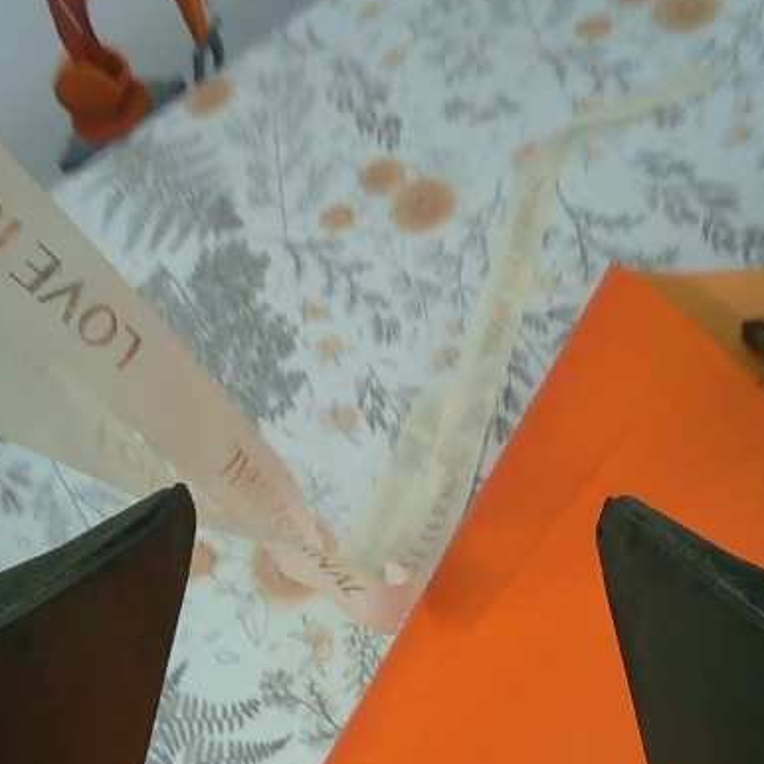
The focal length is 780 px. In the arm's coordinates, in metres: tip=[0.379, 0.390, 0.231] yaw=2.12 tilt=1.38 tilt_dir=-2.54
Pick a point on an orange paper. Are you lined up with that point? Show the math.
Orange paper: pixel (487, 761)
Where the gripper would land if it went straight down: (521, 674)
Offset right in the picture ≈ -0.016 m
Offset up in the picture ≈ -0.029 m
Picture right, in the arm's axes = (cos(yaw), sin(yaw)) = (cos(2.12), sin(2.12)) = (-0.522, 0.853)
Picture up, in the arm's axes = (-sin(yaw), cos(yaw)) = (-0.853, -0.522)
Move = offset right × picture right + offset up × picture up = -0.016 × (-0.522, 0.853) + (-0.029) × (-0.853, -0.522) = (0.033, 0.001) m
New position = tip + move = (0.379, 0.390) + (0.033, 0.001) = (0.412, 0.391) m
Distance to move = √(0.033² + 0.001²) = 0.033 m
Lined up (within 0.02 m)? 0.033 ≥ 0.02, so no
